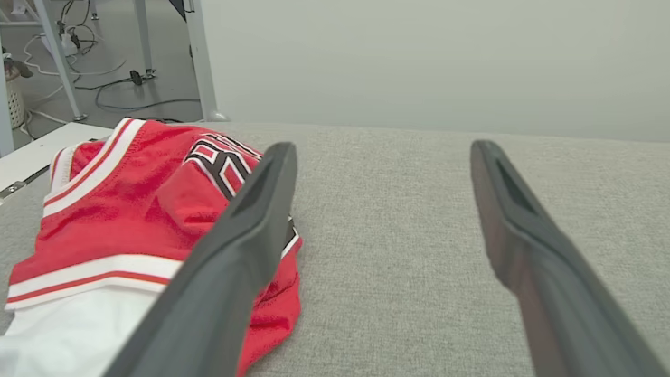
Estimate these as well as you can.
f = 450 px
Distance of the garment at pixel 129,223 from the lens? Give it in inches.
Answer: It's 12.0 inches away.
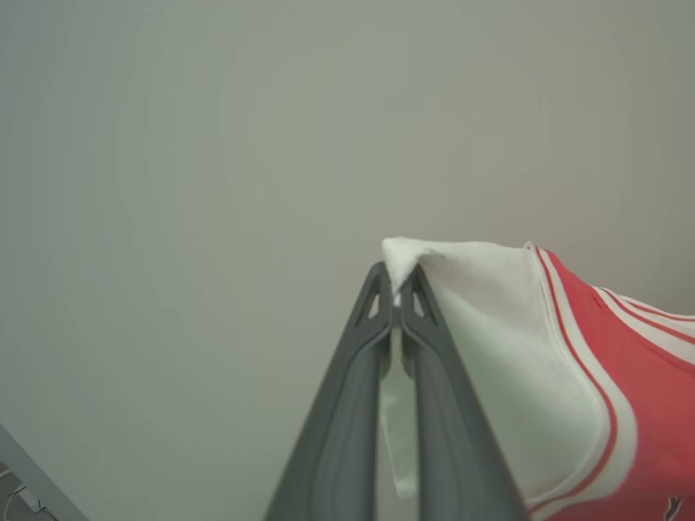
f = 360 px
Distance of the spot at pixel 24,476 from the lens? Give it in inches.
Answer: It's 11.4 inches away.
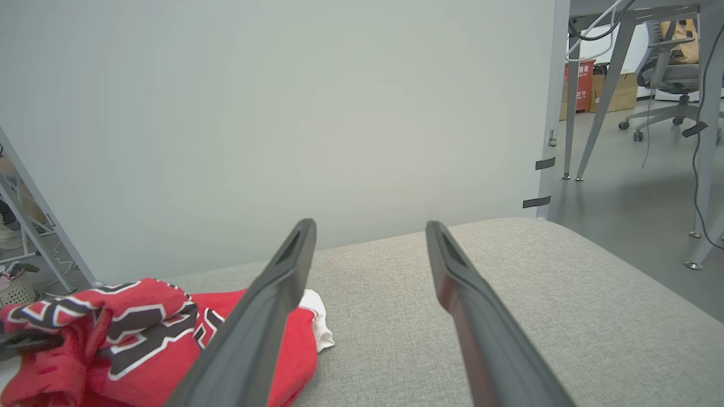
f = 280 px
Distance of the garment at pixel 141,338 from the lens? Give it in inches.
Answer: It's 7.0 inches away.
